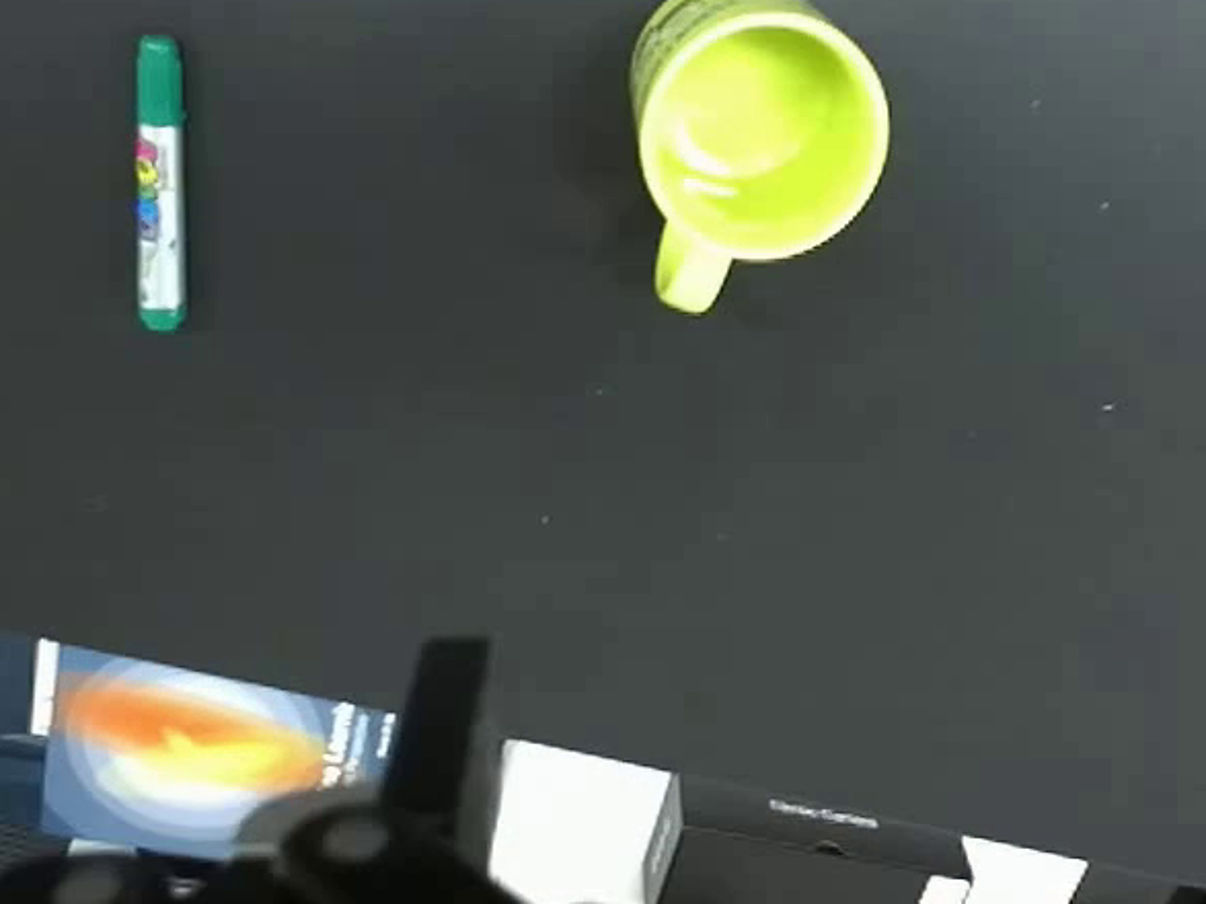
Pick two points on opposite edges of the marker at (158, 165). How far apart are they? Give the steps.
True size ≈ 11.9 cm
Endpoints: (156, 35), (162, 329)
Size in pixels = sqrt((162 - 156)^2 + (329 - 35)^2) = 294 px
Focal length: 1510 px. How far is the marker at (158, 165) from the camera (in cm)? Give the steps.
Depth = focal length * true size / size in pixels = 1510 * 11.9 / 294 = 61.1 cm
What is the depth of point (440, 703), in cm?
13.9
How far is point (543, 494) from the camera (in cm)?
70.0
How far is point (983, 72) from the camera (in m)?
0.61
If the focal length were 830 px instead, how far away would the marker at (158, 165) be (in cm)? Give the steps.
Depth = focal length * true size / size in pixels = 830 * 11.9 / 294 = 33.6 cm
